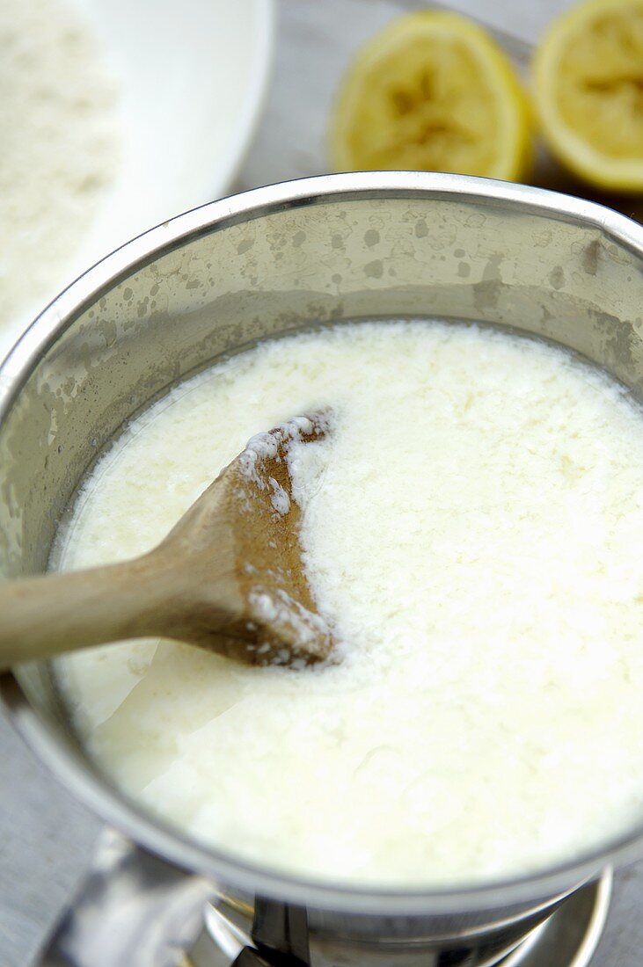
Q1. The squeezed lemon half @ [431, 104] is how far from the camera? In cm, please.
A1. about 50.2 cm

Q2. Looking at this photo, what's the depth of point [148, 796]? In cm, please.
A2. about 34.3 cm

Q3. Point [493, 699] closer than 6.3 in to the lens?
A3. no

